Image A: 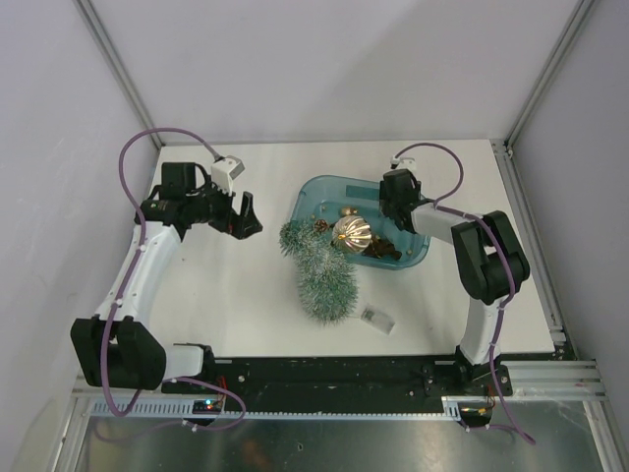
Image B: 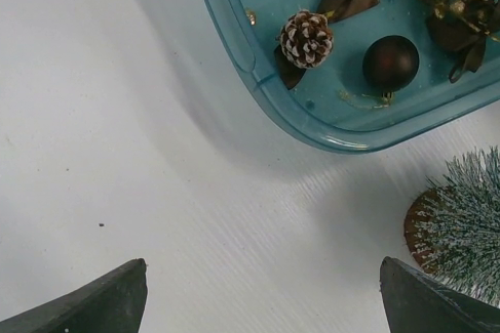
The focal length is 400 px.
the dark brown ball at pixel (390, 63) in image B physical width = 2 inches.
